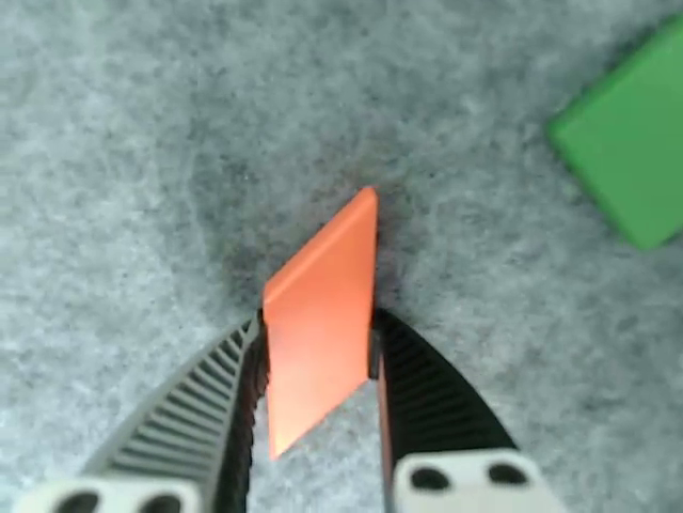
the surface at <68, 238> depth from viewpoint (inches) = 4.4
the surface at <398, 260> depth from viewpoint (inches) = 4.5
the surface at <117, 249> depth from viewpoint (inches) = 4.4
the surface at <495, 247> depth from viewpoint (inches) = 4.4
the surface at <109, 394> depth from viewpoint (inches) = 5.0
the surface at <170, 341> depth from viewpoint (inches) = 4.8
